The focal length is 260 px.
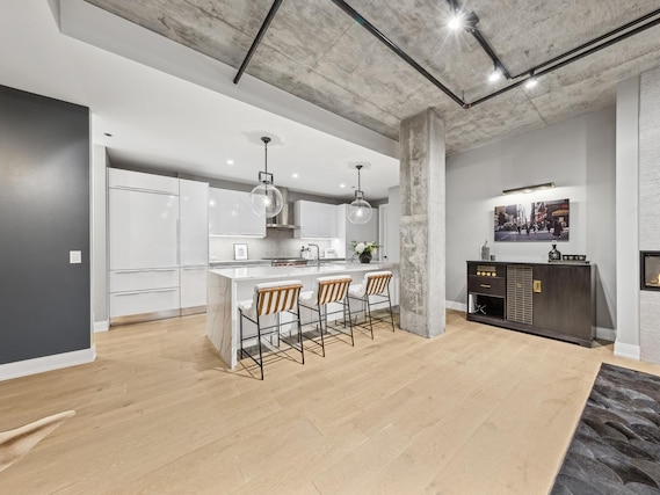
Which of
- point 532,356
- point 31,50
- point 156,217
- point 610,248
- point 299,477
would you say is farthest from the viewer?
point 156,217

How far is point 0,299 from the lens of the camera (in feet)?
7.97

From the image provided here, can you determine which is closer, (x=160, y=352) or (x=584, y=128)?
(x=160, y=352)

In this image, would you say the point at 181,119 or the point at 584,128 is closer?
the point at 181,119

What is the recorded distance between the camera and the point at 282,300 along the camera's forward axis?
2.70m

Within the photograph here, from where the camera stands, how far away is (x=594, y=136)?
147 inches

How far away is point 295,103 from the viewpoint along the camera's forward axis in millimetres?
3214

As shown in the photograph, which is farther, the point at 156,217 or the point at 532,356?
the point at 156,217

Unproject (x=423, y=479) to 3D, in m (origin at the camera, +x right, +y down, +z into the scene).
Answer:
(0.51, 1.28, 1.44)

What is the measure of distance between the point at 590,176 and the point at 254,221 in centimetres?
587

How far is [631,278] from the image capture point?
9.92 feet

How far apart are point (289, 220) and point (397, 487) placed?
6038 mm

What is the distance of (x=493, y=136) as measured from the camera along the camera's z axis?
4.51m

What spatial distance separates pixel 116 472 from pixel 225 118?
3280 mm

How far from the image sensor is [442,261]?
150 inches

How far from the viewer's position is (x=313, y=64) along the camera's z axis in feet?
8.81

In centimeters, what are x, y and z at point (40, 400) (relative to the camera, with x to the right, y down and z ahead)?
(-245, 129, 213)

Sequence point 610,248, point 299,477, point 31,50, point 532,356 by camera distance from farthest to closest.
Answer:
point 610,248 > point 532,356 > point 31,50 > point 299,477

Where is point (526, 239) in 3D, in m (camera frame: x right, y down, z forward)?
(3.21, -0.14, 4.32)

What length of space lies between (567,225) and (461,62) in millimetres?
2971

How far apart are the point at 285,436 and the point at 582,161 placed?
5.16 meters

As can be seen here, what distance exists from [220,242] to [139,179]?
2.06 meters

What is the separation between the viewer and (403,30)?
2287mm
